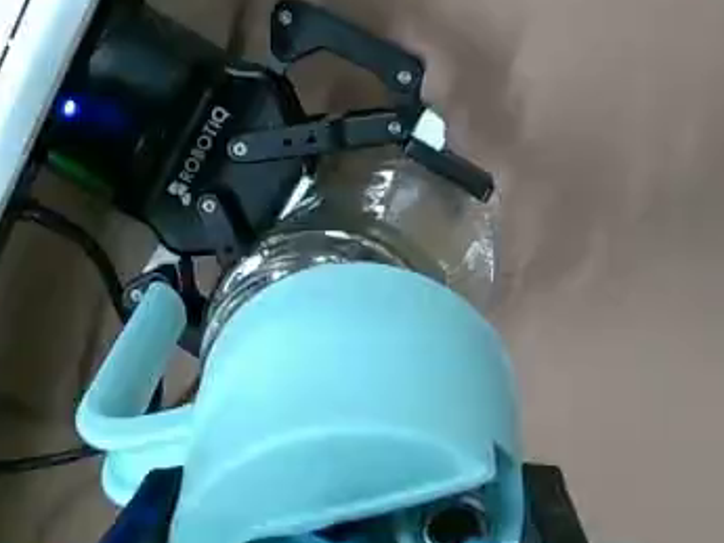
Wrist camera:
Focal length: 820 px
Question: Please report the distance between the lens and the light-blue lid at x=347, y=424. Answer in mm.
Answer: ~126 mm

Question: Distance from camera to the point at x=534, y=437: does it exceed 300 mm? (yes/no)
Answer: yes

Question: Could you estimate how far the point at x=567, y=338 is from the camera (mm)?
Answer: ~350 mm

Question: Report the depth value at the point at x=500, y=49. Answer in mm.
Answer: ~327 mm

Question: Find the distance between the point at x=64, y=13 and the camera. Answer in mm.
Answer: ~218 mm

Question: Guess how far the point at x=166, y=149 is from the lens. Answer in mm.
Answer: ~300 mm

